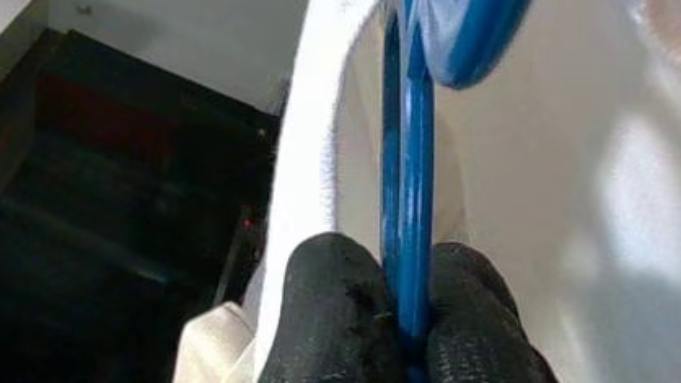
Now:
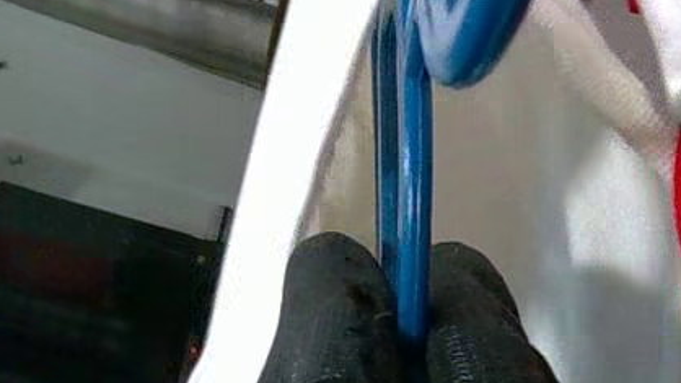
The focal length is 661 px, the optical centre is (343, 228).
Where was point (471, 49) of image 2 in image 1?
on the gripper
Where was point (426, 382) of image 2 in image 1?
on the gripper
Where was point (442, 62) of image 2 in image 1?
on the gripper
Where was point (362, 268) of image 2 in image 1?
on the gripper
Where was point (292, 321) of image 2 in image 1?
on the gripper
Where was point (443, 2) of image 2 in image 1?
on the gripper
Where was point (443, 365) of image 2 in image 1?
on the gripper
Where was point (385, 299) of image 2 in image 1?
on the gripper
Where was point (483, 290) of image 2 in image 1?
on the gripper
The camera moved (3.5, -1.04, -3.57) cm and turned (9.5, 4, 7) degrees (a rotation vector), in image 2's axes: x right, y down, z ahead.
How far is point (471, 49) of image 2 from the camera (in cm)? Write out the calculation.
Same point in image 1: it moves with the camera, so can't triangulate
Estimated depth ≈ 5.6 cm
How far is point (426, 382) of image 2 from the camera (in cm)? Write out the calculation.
Same point in image 1: it moves with the camera, so can't triangulate
Estimated depth ≈ 7.0 cm
